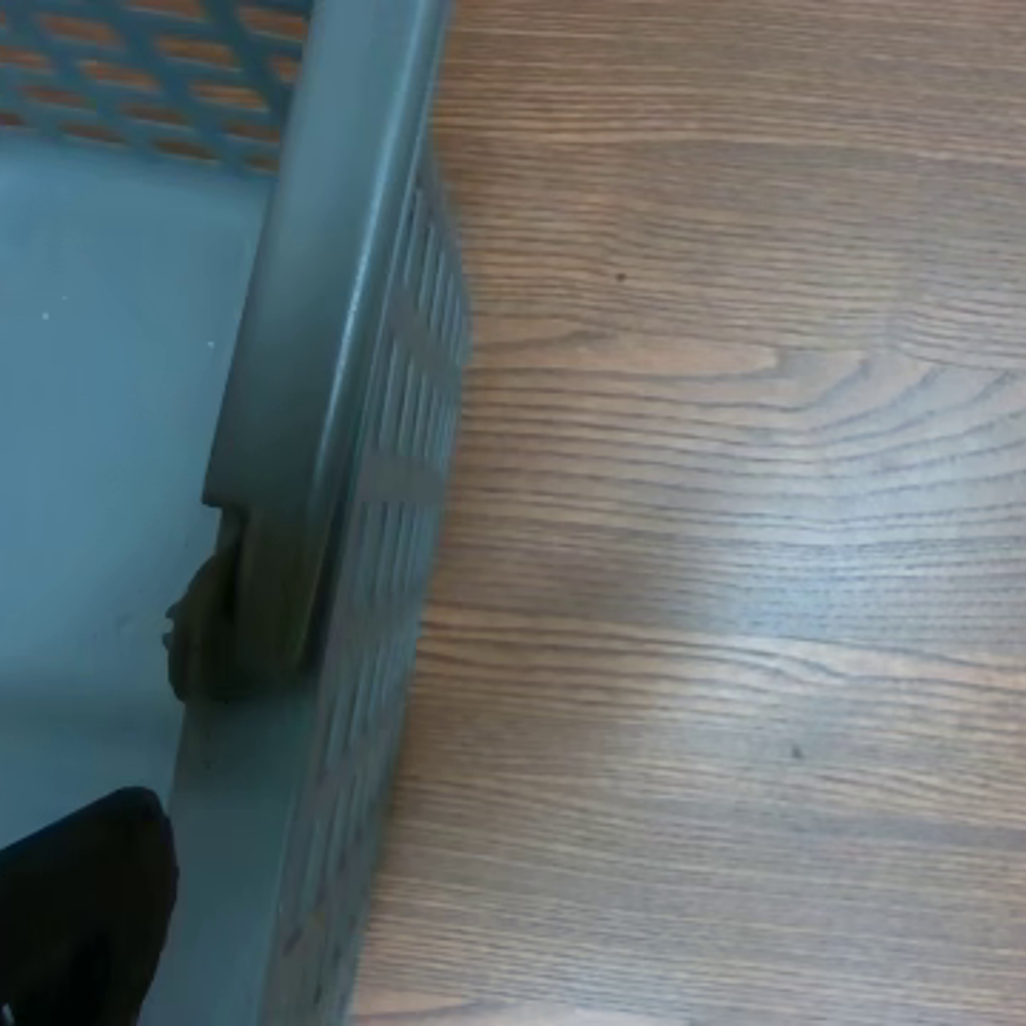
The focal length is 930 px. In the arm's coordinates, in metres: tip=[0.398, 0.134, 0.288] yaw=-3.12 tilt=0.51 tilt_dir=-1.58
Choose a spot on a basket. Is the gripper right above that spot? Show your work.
Basket: pixel (104, 289)
Where the gripper would land: (633, 631)
Gap right in the picture ≈ -0.225 m
Gap up in the picture ≈ 0.141 m
Picture right, in the arm's axes = (cos(yaw), sin(yaw)) = (cos(-3.12), sin(-3.12)) = (-1.000, -0.022)
Picture up, in the arm's axes = (-sin(yaw), cos(yaw)) = (0.022, -1.000)
Move = gap right × picture right + gap up × picture up = -0.225 × (-1.000, -0.022) + 0.141 × (0.022, -1.000) = (0.228, -0.136) m
Target = tip + move = (0.398, 0.134) + (0.228, -0.136) = (0.626, -0.002) m
Distance to move = √(0.228² + (-0.136)²) = 0.265 m
Lined up (within 0.02 m)? 0.265 ≥ 0.02, so no
